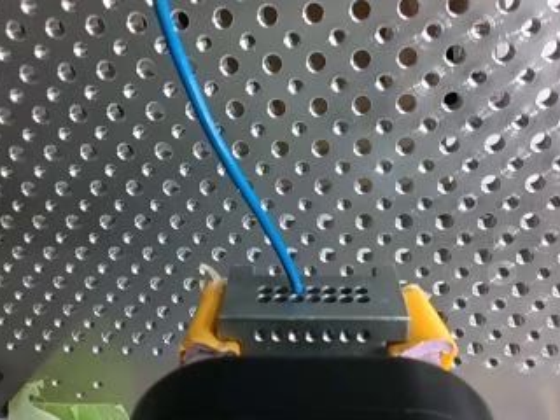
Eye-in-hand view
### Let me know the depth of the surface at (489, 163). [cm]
Approx. 24.4 cm.

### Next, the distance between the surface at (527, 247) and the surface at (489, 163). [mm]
Approx. 51 mm.

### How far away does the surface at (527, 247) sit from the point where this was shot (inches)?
Approx. 10.2 in.

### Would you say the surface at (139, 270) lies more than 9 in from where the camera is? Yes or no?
Yes.

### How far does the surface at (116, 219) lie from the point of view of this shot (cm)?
Approx. 29.3 cm.

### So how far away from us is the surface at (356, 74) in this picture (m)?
Approx. 0.237 m.

